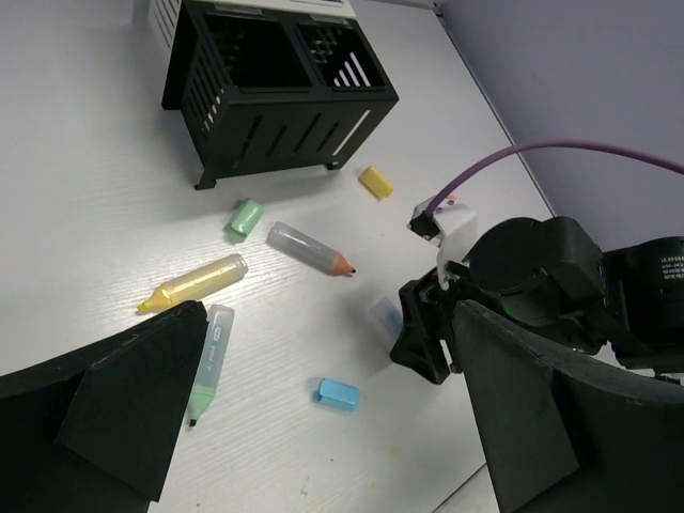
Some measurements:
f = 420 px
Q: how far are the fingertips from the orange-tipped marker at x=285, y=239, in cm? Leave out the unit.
29.4

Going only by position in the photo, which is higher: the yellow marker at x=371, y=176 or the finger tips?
the yellow marker at x=371, y=176

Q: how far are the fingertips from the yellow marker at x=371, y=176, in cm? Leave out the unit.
39.7

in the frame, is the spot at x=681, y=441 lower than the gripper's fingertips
yes

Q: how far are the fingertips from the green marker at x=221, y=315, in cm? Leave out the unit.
24.6

